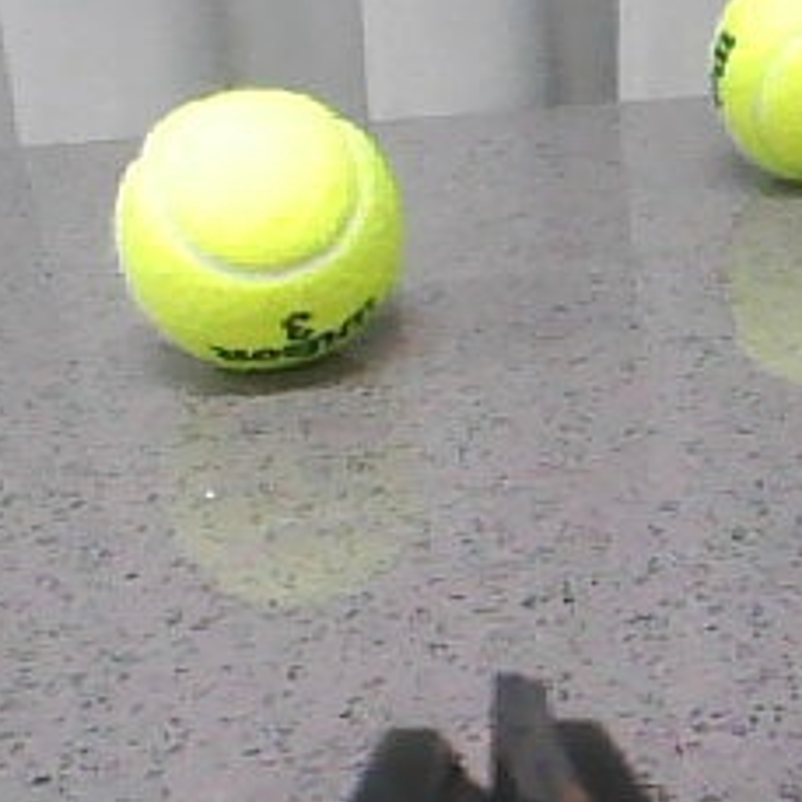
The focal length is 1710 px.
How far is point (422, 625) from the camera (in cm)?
30.3
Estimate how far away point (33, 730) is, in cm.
28.4
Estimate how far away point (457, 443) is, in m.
0.374
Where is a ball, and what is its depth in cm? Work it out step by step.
Pixel: (257, 208)
Opposite edges: (117, 229), (401, 229)
Size in the image = 401 - 117 = 284 px
Physical size ≈ 6.6 cm
Distance from the camera = focal length · physical size / size in the image = 1710 · 6.6 / 284 = 39.7 cm
